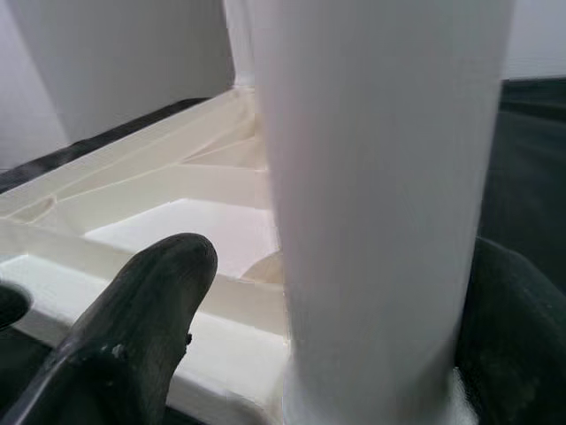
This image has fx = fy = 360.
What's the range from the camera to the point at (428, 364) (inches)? 2.5in.
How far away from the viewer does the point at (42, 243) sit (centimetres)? 21.9cm.
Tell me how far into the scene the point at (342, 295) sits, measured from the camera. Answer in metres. 0.060m.
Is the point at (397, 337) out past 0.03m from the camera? Yes.
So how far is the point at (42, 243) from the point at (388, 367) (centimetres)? 22.8cm.
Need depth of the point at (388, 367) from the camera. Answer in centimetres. 6.4cm.
